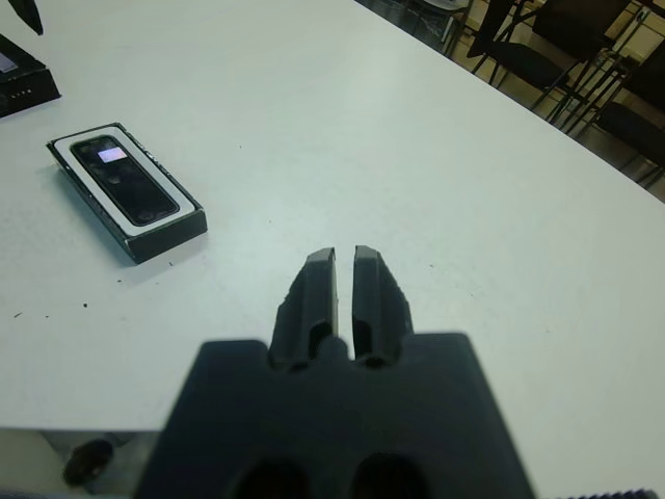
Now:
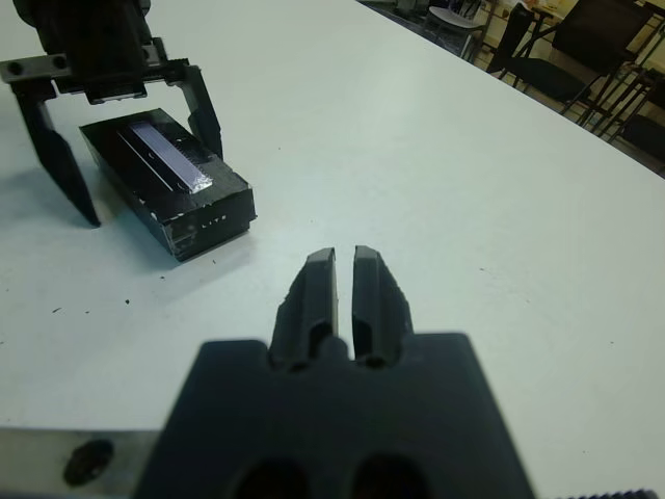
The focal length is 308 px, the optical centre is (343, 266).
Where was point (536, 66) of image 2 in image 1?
[516, 50]
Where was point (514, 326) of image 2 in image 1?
[460, 319]
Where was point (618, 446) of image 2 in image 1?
[548, 427]
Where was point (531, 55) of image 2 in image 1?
[511, 39]
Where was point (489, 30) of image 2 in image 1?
[471, 13]
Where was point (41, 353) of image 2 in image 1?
[4, 357]
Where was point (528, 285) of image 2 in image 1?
[476, 279]
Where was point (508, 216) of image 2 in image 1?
[464, 213]
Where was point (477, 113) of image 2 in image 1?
[443, 107]
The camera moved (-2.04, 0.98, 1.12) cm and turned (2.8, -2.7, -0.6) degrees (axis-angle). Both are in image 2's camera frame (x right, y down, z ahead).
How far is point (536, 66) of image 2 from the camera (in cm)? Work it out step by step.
Match in image 1: (516, 50)
Lens distortion: small
With the camera's turn undone = (516, 50) rotated by (-2.8, 2.7, 0.6) degrees = (532, 68)
Parallax in x = 532 - 536 = -4 px, too small to triangulate
Depth ≈ 185.6 cm
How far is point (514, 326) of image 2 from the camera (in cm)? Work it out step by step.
Match in image 1: (460, 319)
Lens distortion: small
With the camera's turn undone = (460, 319) rotated by (-2.8, 2.7, 0.6) degrees = (478, 337)
Parallax in x = 478 - 514 = -36 px
Pixels from centre = 478 - 343 = 135 px
Depth = (focal length * move right - pixels from centre * move ahead) / parallax = (308 * (-2.04) - 135 * 1.12) / (-36) = (-628.32 - 151.2) / (-36) = -779.52 / (-36) = 21.7 cm
